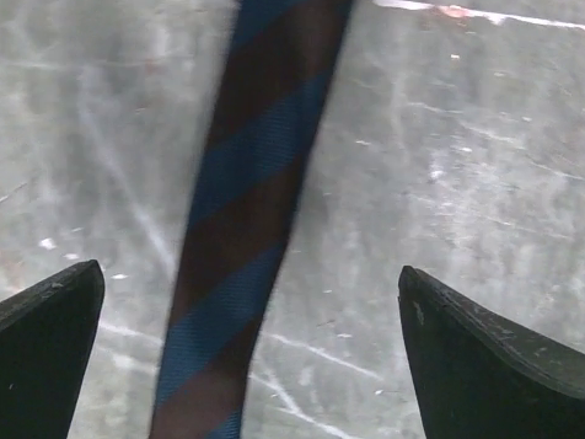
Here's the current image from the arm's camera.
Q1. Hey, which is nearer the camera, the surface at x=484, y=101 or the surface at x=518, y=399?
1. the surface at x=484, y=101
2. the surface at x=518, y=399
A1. 2.

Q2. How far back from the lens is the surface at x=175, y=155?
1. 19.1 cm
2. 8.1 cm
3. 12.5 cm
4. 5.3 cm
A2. 1.

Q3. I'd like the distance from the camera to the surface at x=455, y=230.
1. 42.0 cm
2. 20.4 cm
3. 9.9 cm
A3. 2.

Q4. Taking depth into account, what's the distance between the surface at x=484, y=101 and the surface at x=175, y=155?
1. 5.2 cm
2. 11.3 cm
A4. 2.

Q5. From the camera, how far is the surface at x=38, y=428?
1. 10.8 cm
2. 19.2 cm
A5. 1.

